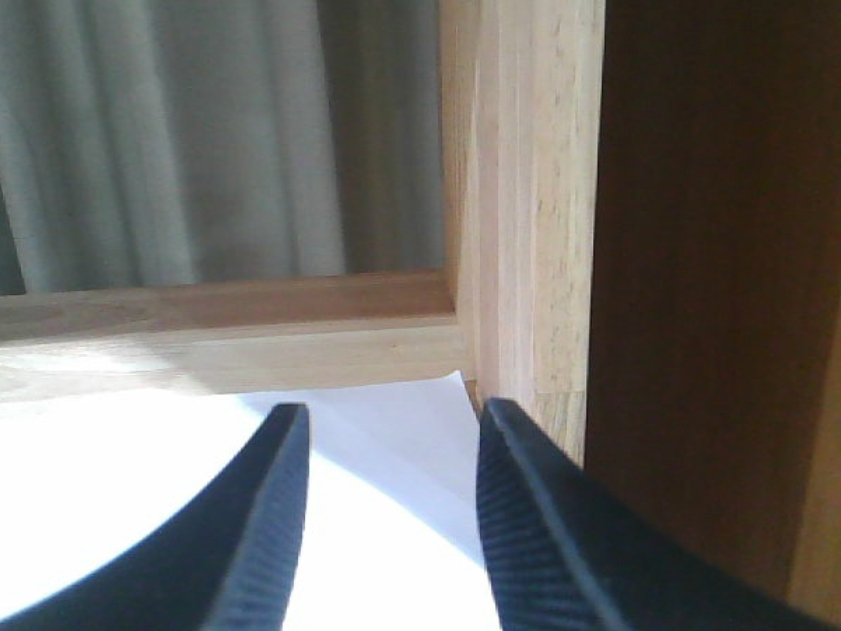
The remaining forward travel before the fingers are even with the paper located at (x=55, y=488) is 13.7cm.
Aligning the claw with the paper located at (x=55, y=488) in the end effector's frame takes 13.6cm to the left and 11.3cm down.
